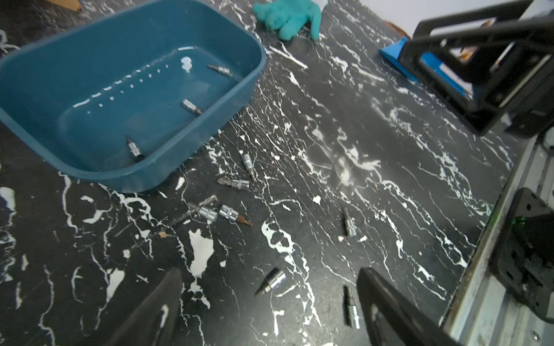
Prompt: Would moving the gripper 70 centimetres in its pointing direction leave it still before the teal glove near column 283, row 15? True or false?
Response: False

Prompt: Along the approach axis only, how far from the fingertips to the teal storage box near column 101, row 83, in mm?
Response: About 194 millimetres

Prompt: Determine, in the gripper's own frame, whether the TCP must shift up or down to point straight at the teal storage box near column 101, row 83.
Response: Up

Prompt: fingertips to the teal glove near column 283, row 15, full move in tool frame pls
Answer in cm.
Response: 2.5 centimetres right / 16.9 centimetres up / 40.4 centimetres forward

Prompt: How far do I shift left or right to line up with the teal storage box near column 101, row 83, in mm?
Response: 208 millimetres left

